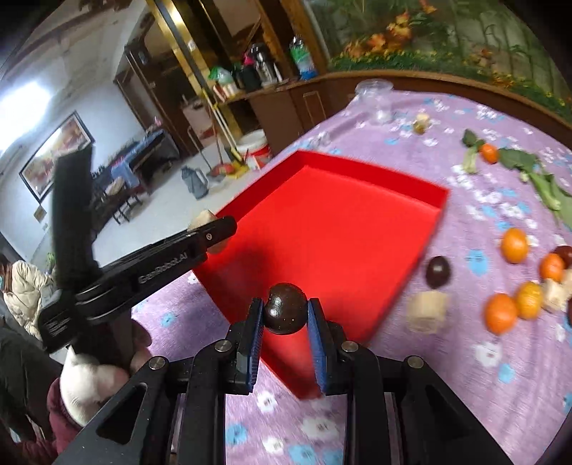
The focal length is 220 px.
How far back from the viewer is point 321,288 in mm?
197

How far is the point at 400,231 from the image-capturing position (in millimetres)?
201

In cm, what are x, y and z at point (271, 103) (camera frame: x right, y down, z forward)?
(-8.1, -101.1, 131.5)

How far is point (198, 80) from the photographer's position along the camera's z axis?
1.551 m

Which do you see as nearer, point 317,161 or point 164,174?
point 317,161

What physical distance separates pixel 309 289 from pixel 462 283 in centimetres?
14.5

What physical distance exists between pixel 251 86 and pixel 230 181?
99.1 cm

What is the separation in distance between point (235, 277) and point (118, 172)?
363.2 centimetres

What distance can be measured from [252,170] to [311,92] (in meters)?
1.012

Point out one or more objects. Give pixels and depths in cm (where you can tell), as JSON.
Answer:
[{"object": "purple worktop", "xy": [464, 357]}, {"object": "cup", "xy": [375, 98], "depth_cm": 32.5}]

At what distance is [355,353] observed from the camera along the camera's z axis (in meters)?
0.073

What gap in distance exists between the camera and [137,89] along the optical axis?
9.003 ft

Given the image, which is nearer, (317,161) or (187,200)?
(317,161)

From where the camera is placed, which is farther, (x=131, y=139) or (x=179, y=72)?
(x=131, y=139)

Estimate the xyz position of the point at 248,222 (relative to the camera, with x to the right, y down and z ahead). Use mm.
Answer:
(-46, -33, 295)

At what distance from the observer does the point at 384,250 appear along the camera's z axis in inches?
7.75

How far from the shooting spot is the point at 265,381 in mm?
158

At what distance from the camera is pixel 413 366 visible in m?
0.061
